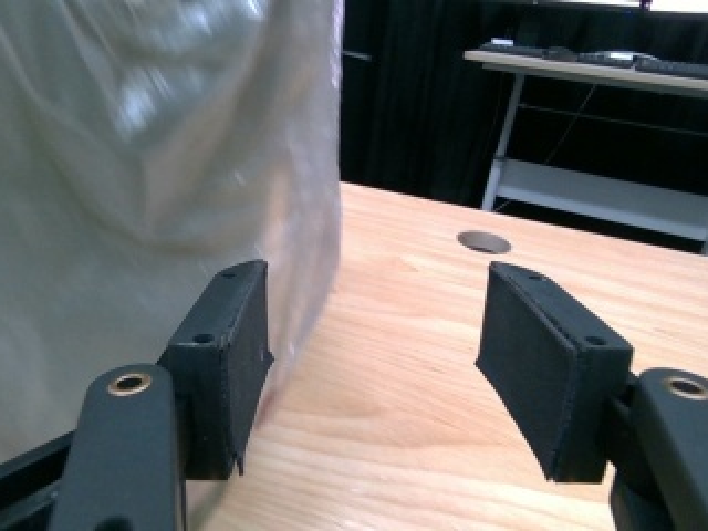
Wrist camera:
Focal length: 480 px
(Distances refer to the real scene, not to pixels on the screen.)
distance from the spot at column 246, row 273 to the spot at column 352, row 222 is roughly 37 cm
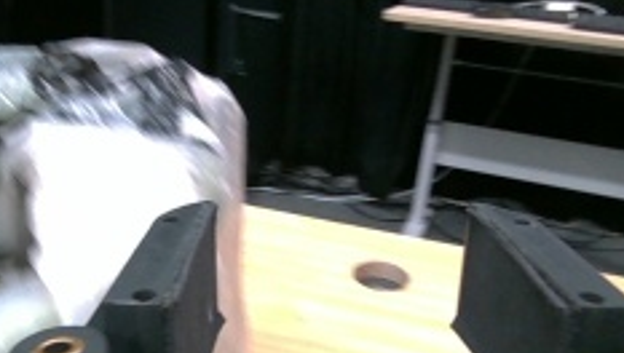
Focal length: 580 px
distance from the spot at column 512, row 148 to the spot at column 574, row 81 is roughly 27 cm
